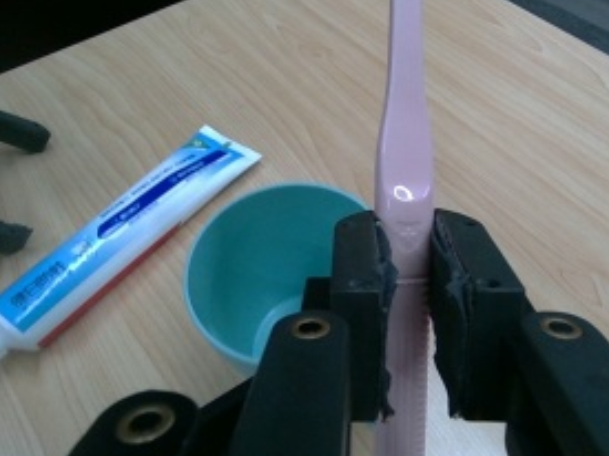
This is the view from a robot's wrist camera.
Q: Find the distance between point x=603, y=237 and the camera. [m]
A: 0.299 m
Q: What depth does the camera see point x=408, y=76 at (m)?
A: 0.115 m
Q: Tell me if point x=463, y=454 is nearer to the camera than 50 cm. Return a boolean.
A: true
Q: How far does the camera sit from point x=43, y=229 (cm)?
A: 36.1 cm
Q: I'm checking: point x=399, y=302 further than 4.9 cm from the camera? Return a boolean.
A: true
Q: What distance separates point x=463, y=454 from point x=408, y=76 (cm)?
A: 20.7 cm
